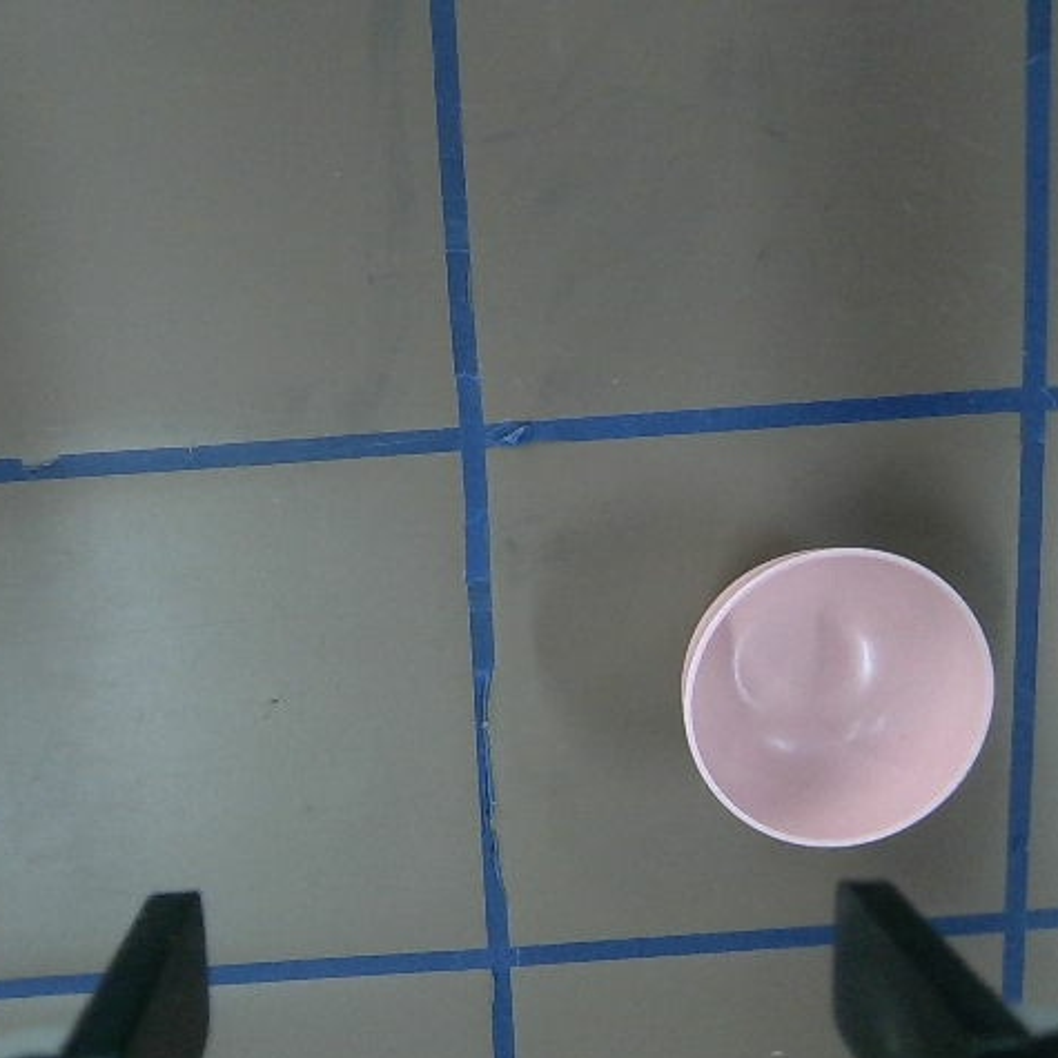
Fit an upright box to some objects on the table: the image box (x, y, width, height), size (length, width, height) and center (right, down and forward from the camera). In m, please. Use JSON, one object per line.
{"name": "pink bowl", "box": [682, 548, 311, 298], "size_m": [0.113, 0.112, 0.048], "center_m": [0.117, 0.065, 0.433]}

